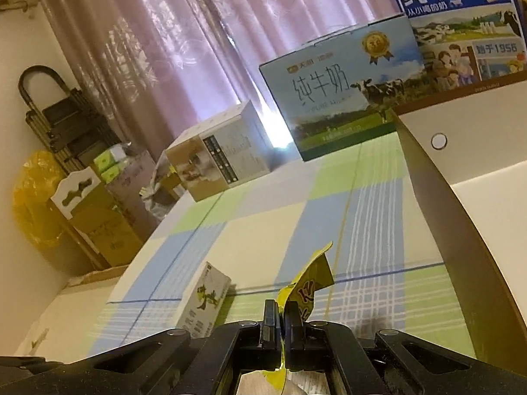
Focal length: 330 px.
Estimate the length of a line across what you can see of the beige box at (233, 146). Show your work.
Physical size ≈ 19.9 cm
Edges: (178, 173), (265, 132)
Size in pixels = √((265 - 178)² + (173 - 132)²) = 96 px
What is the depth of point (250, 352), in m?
0.09
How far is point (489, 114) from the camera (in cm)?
29.4
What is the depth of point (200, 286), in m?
0.35
